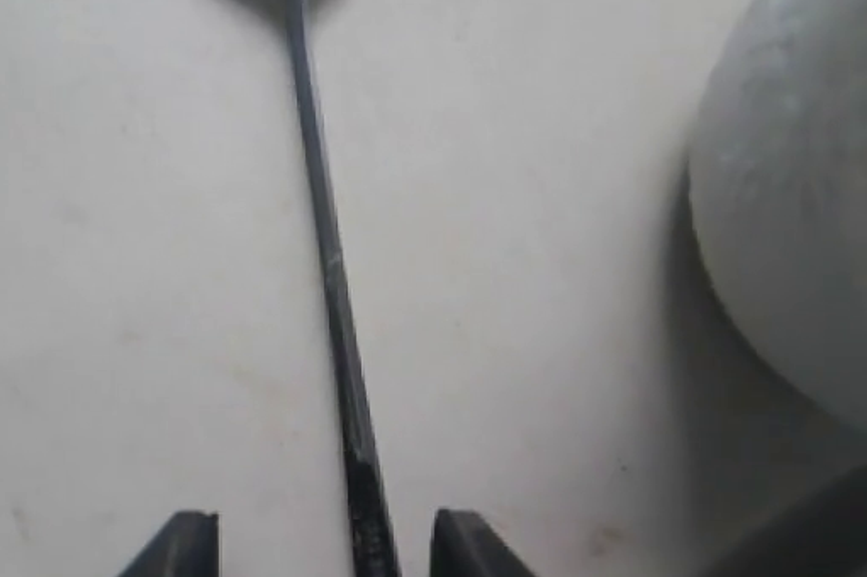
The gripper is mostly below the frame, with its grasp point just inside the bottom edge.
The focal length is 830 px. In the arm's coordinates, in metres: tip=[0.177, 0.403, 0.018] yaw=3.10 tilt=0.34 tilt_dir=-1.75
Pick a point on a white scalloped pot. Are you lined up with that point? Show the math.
White scalloped pot: pixel (784, 141)
Going straight down, the gripper lands at: (319, 531)
Error right in the picture: about 0.057 m
Error up in the picture: about 0.060 m
Picture right, in the arm's axes = (cos(yaw), sin(yaw)) = (cos(3.10), sin(3.10)) = (-0.999, 0.042)
Picture up, in the arm's axes = (-sin(yaw), cos(yaw)) = (-0.042, -0.999)
Move = error right * picture right + error up * picture up = 0.057 * (-0.999, 0.042) + 0.060 * (-0.042, -0.999) = (-0.059, -0.058) m
Target = tip + move = (0.177, 0.403) + (-0.059, -0.058) = (0.118, 0.345) m
Length of the move = sqrt((-0.059)^2 + (-0.058)^2) = 0.083 m
Lined up (within 0.02 m)? 0.083 >= 0.02, so no
